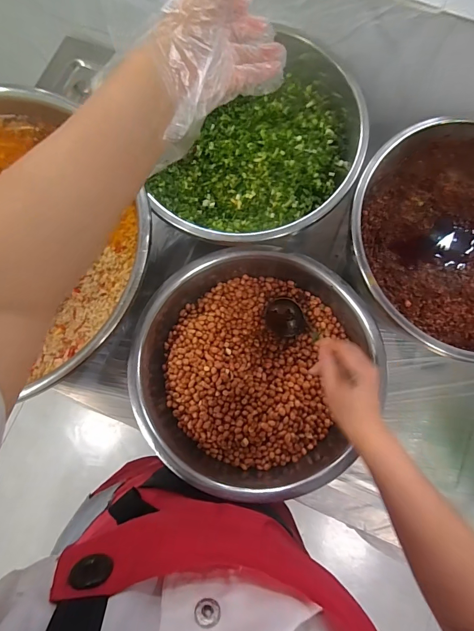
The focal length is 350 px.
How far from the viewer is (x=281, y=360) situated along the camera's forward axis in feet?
1.84

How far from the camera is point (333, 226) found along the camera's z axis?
640 mm

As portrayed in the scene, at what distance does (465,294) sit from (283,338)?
29.4 centimetres

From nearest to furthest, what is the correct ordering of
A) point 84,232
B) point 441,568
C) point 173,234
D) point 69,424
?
point 84,232
point 441,568
point 173,234
point 69,424

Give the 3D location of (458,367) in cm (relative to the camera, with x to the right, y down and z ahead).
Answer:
(37.8, 8.8, 59.8)

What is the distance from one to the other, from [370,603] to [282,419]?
1099 millimetres

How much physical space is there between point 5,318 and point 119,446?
1261 mm

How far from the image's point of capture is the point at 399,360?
1.962 feet

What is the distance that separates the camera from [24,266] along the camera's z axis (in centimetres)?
21.4

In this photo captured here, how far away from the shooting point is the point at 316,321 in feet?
1.84

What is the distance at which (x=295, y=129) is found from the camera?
567 mm

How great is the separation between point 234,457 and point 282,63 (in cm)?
48.3

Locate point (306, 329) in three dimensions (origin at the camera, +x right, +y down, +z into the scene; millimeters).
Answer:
(112, 22, 565)

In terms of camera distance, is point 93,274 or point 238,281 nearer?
point 93,274

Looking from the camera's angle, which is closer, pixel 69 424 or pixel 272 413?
pixel 272 413

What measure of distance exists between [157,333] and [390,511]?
0.39 metres

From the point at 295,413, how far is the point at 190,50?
0.44 m

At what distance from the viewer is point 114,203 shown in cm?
25.5

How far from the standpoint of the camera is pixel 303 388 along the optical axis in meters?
0.52

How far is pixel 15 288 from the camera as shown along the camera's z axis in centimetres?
21.1

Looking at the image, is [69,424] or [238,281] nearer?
[238,281]

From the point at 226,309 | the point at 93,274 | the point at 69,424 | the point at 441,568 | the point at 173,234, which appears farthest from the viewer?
the point at 69,424

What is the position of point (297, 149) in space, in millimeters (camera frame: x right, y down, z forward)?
(97, -267, 561)
